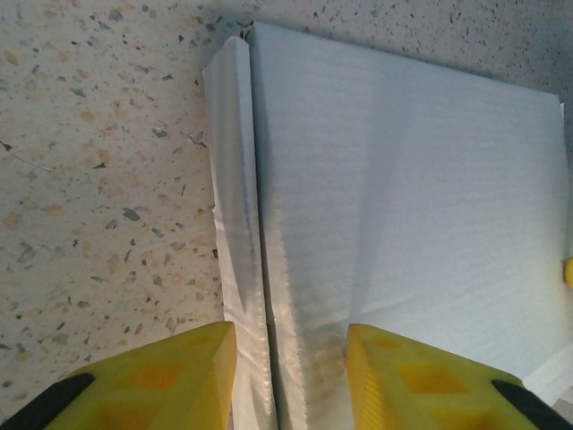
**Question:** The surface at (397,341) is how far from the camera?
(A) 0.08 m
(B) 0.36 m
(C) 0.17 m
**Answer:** A

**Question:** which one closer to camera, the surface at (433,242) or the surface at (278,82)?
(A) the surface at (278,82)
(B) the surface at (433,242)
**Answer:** A

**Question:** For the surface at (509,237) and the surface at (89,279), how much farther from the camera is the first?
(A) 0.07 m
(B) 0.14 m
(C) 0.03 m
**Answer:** A

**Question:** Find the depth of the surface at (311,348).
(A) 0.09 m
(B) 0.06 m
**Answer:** A

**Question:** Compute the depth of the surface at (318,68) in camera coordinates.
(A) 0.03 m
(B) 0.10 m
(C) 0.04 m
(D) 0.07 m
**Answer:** B

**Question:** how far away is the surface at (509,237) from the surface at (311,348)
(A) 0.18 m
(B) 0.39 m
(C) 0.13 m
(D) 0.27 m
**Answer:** C

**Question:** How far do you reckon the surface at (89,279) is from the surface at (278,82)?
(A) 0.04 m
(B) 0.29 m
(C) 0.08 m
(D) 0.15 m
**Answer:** C

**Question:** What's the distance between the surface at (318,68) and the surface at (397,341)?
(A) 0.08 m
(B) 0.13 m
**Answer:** A

